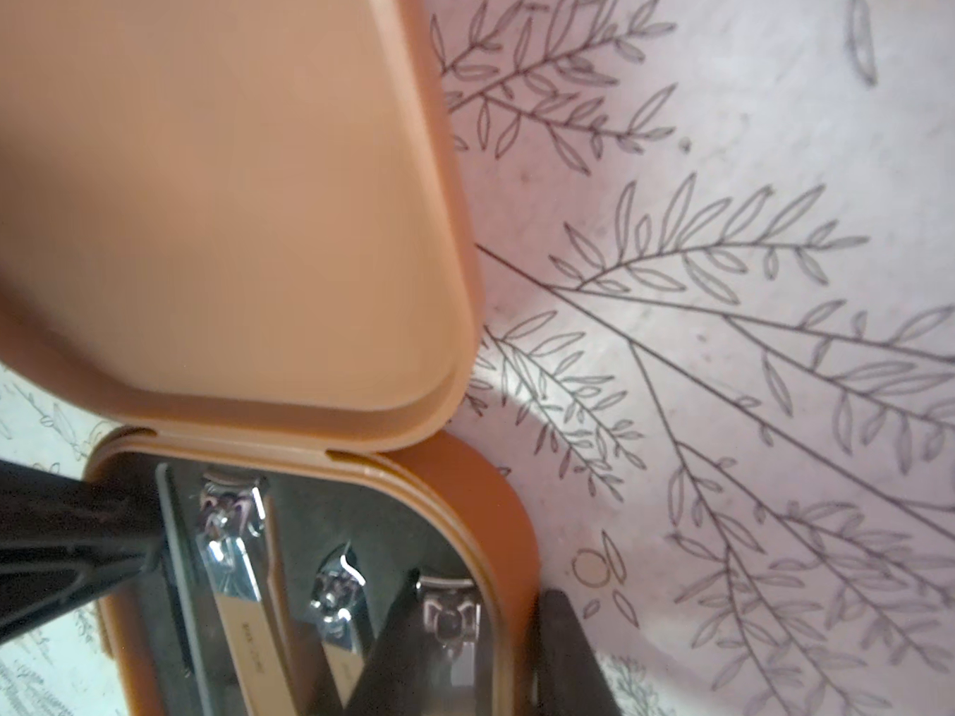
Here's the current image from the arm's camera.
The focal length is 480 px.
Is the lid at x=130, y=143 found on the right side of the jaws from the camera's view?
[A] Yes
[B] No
B
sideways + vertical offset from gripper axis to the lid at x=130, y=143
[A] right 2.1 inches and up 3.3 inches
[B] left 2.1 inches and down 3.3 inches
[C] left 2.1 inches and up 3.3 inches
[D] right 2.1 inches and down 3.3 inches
C
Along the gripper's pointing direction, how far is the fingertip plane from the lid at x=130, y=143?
0.5 inches.
